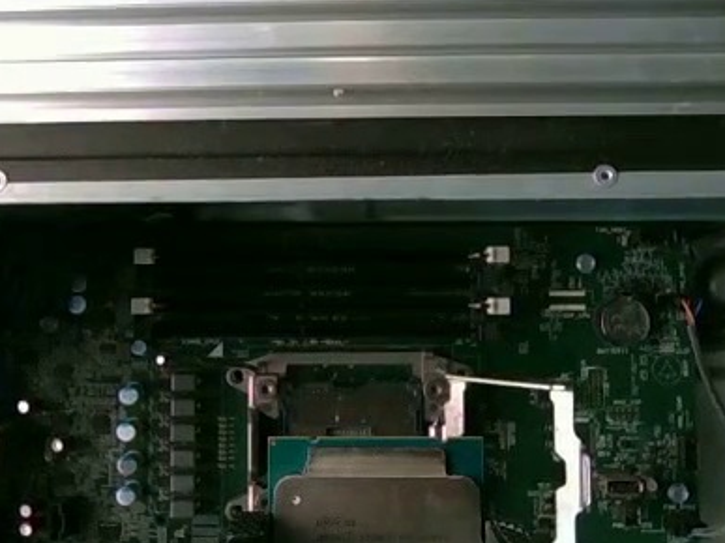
Query: what is distance of the surface at (699,517) to the camera
Report lengths in inches. Tell me briefly.
Result: Close to 12.3 inches.
Query: Find the real distance, not the image one, between the surface at (158,418) and the surface at (177,302). Report lengths in inches. Tell me briefly.
Result: Looks like 1.9 inches.
Query: How far do you reckon the surface at (609,332) is from the surface at (699,517) (inches)? Tell me briefly.
Result: About 3.3 inches, straight-line.
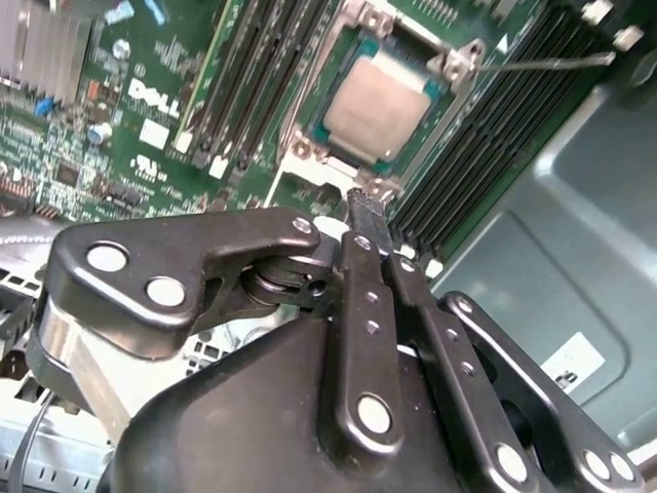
Query: what is distance of the surface at (60,190) to the camera
Report lengths in inches. Tell me briefly.
Result: Close to 9.1 inches.
Query: Find the real distance, not the image one, between the surface at (607,105) and the seated chip seen at (377,109). Report lengths in inches. Tell me briefly.
Result: Looks like 4.5 inches.
Query: How far do you reckon the surface at (489,268) is from the surface at (75,271) (inches)? Tell me briefly.
Result: About 8.0 inches, straight-line.
